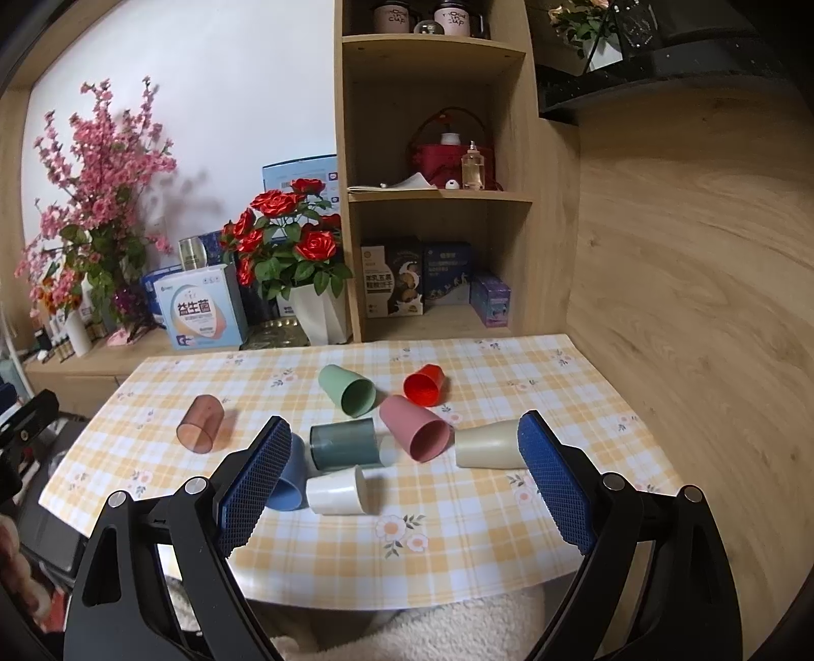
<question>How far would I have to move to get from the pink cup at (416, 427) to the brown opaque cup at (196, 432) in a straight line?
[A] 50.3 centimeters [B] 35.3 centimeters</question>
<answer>B</answer>
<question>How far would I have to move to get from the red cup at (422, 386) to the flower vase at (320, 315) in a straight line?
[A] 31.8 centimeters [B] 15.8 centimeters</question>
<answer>A</answer>
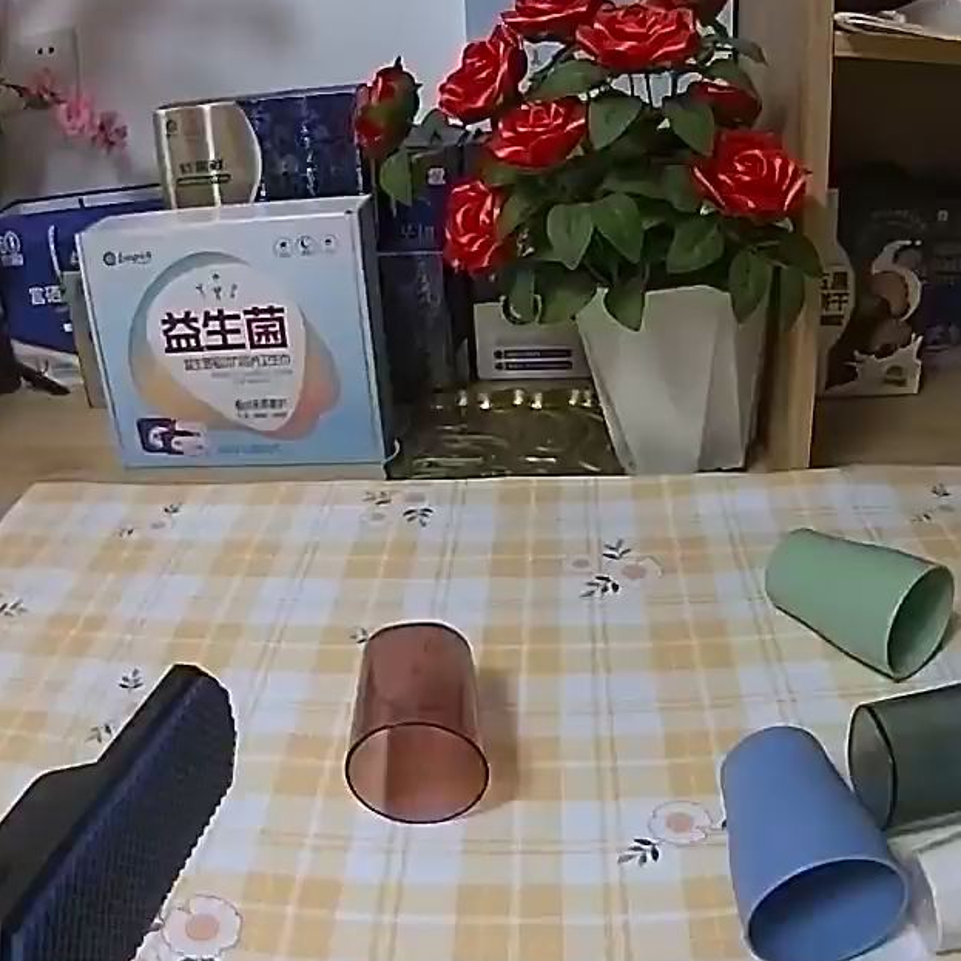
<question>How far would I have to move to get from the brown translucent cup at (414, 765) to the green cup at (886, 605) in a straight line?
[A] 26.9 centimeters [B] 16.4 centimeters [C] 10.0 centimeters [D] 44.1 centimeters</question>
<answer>A</answer>
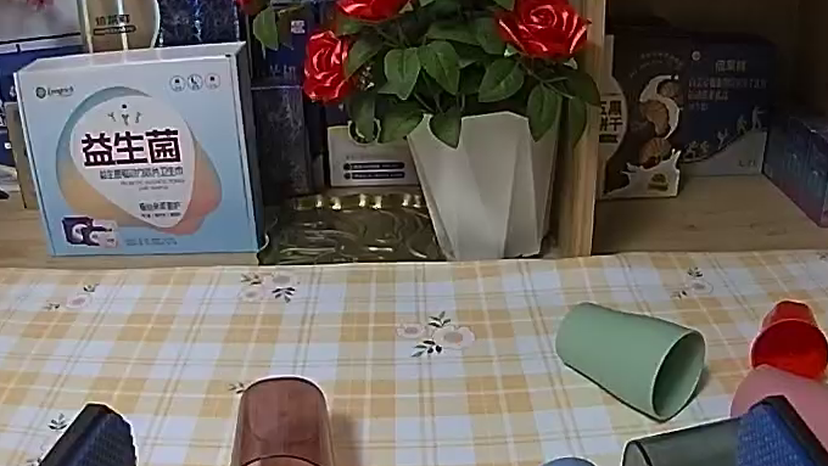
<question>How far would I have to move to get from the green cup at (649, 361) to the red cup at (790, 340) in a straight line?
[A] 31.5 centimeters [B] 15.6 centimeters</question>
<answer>B</answer>
